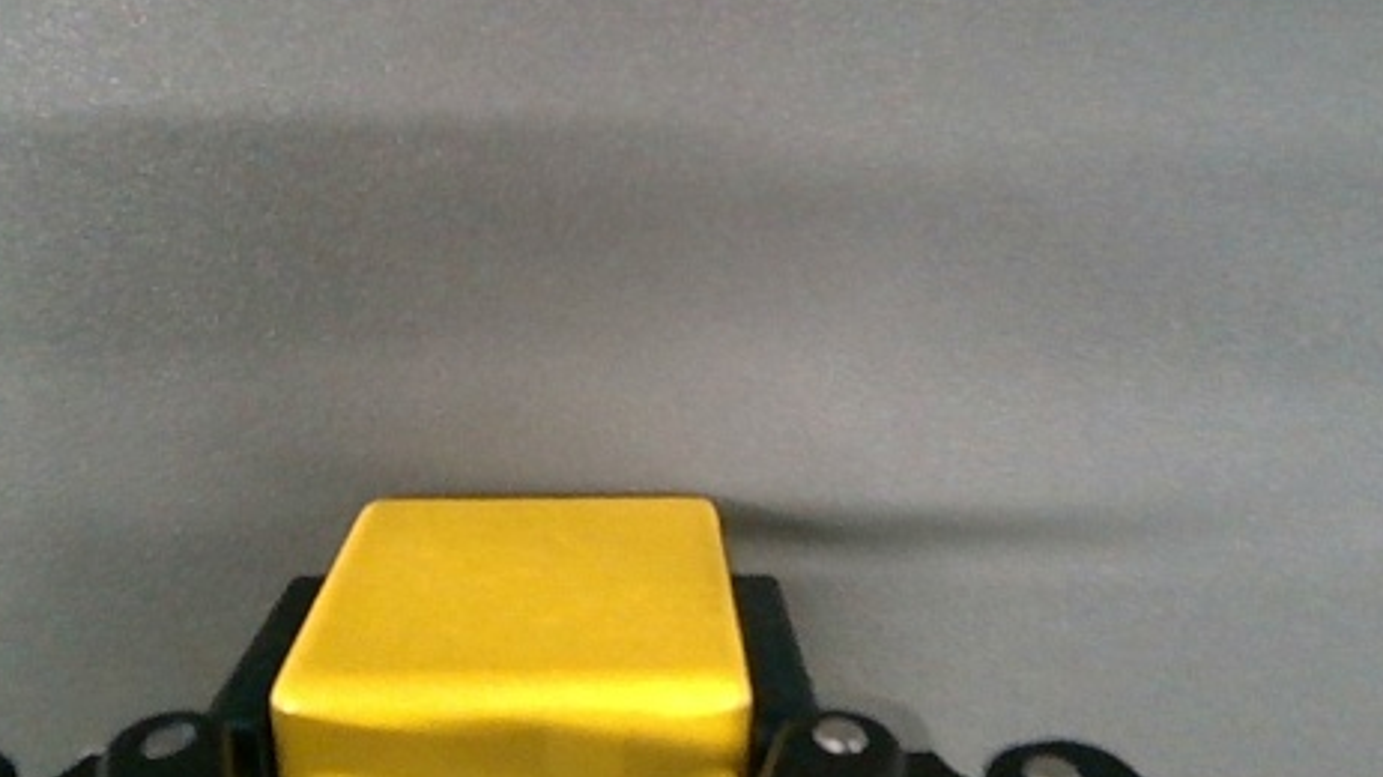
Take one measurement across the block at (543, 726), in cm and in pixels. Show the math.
Physical span ≈ 4.7 cm
Edges: (273, 726), (751, 726)
Apparent span = 751 - 273 = 478 px
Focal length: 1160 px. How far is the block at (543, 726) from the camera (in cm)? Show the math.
Distance = focal length · physical span / apparent span = 1160 · 4.7 / 478 = 11.4 cm
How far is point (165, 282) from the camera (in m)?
0.16
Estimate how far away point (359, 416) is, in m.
0.16
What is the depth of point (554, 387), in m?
0.16
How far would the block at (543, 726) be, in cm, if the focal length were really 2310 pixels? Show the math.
Distance = focal length · physical span / apparent span = 2310 · 4.7 / 478 = 22.7 cm
